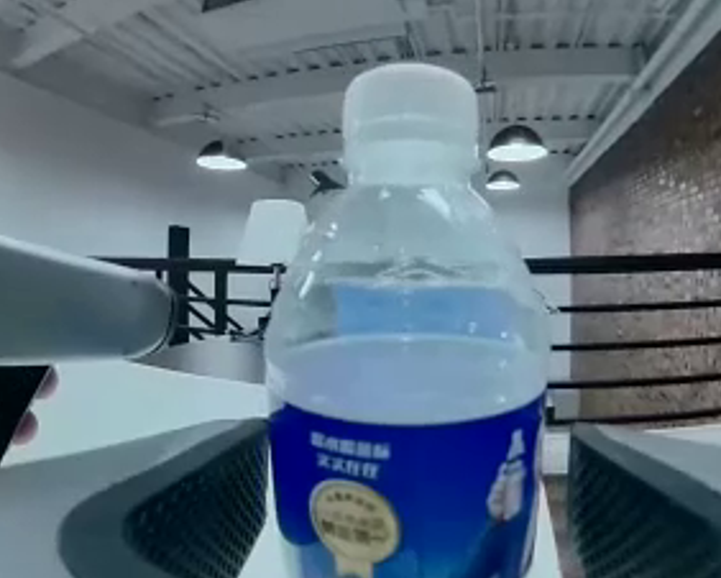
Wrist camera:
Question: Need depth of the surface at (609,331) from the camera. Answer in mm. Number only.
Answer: 3299

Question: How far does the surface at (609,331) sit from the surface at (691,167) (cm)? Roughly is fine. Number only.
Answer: 187

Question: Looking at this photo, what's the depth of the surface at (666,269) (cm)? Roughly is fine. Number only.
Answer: 127

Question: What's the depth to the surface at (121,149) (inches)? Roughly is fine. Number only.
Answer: 146

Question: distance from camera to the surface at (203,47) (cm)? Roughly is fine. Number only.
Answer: 293

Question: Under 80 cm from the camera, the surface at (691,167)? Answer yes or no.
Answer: No.

